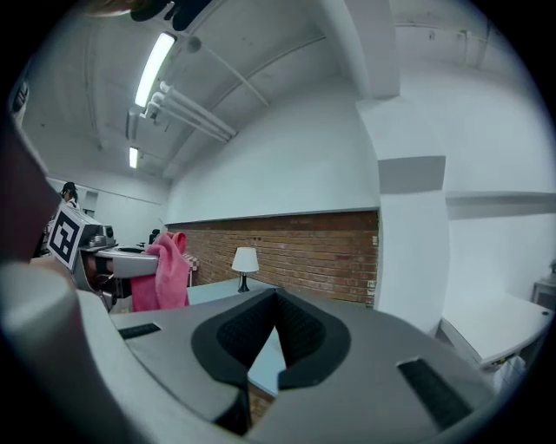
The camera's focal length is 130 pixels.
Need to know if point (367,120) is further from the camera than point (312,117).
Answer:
no
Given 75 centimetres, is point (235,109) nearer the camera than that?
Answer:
no
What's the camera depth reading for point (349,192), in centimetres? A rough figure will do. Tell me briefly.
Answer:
79 centimetres, roughly.
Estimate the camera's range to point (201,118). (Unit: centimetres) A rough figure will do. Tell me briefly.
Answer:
That's 136 centimetres.
